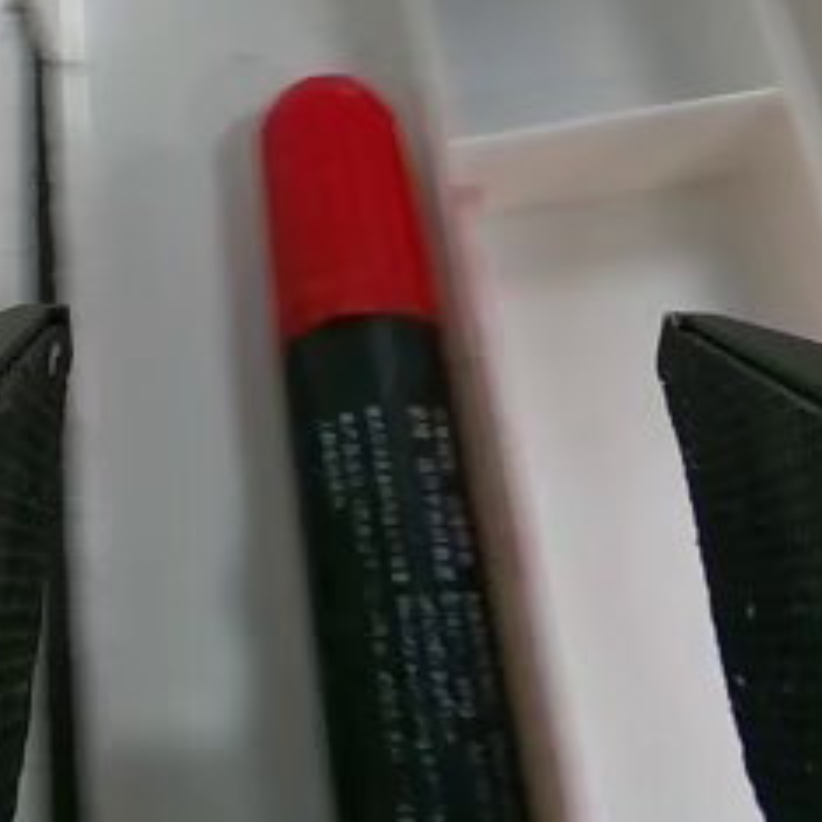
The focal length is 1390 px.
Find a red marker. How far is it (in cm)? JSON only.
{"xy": [379, 452], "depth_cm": 14.1}
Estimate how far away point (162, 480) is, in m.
0.148
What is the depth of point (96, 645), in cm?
13.9
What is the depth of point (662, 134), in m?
0.149
